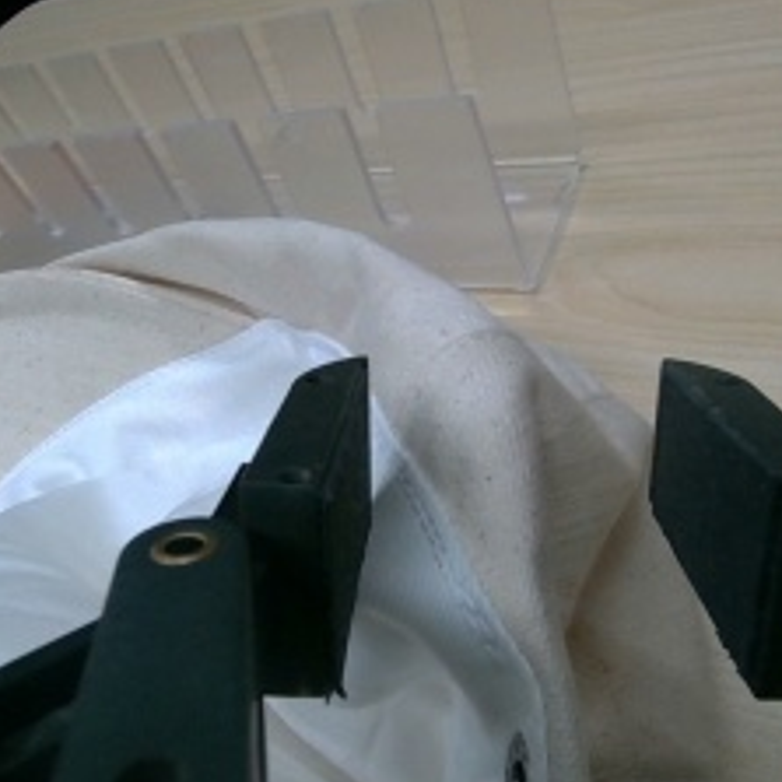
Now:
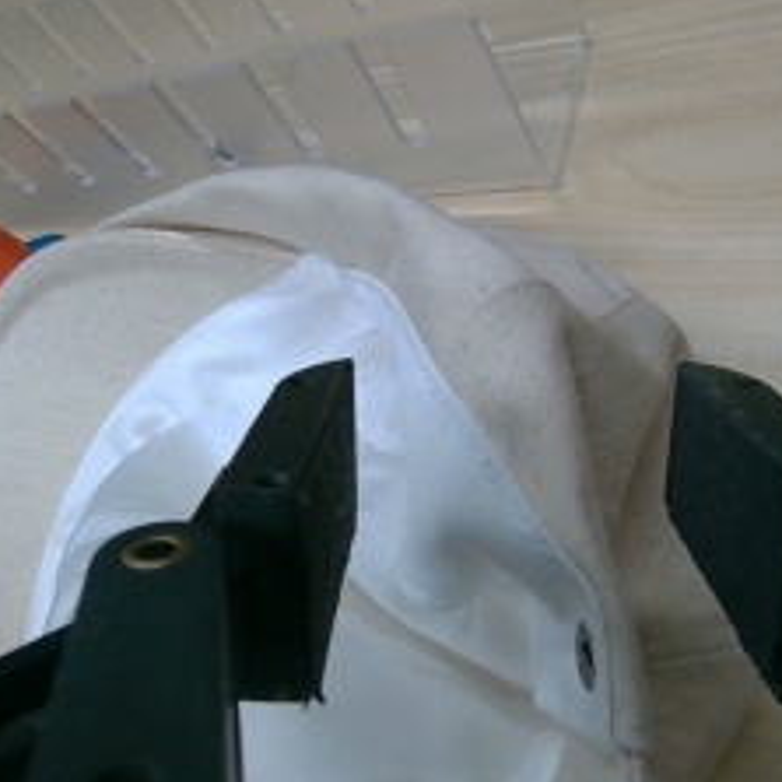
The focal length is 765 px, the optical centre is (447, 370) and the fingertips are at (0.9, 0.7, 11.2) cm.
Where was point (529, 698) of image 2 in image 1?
out of view
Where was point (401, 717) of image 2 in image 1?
out of view
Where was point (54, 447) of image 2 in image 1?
out of view
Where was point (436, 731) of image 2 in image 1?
out of view
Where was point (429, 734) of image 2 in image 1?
out of view
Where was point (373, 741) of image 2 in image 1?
out of view
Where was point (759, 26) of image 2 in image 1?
[751, 167]
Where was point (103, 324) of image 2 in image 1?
[30, 367]
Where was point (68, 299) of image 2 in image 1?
out of view
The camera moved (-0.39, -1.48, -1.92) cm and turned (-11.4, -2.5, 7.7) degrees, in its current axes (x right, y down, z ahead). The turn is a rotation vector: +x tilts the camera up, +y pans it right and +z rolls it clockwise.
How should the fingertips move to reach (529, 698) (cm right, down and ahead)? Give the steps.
In image 1: out of view, so can't triangulate
Estimated depth ≈ 13.7 cm
Right of the camera = (x - centre x) × depth / focal length = (529 - 447) × 13.7 / 765 = 1.5 cm
Down from the camera = (y - centre y) × depth / focal length = (698 - 370) × 13.7 / 765 = 5.9 cm
Offset = (right, down, depth) - fingertips = (1.5, 5.9, 13.7) - (0.9, 0.7, 11.2) = (0.6, 5.2, 2.5) cm
Between the fingers? no
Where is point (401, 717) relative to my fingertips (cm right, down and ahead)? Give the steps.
In image 1: out of view, so can't triangulate
Estimated depth ≈ 14.2 cm
Right of the camera = (x - centre x) × depth / focal length = (401 - 447) × 14.2 / 765 = -0.9 cm
Down from the camera = (y - centre y) × depth / focal length = (717 - 370) × 14.2 / 765 = 6.4 cm
Offset = (right, down, depth) - fingertips = (-0.9, 6.4, 14.2) - (0.9, 0.7, 11.2) = (-1.8, 5.7, 3.0) cm
Between the fingers? no
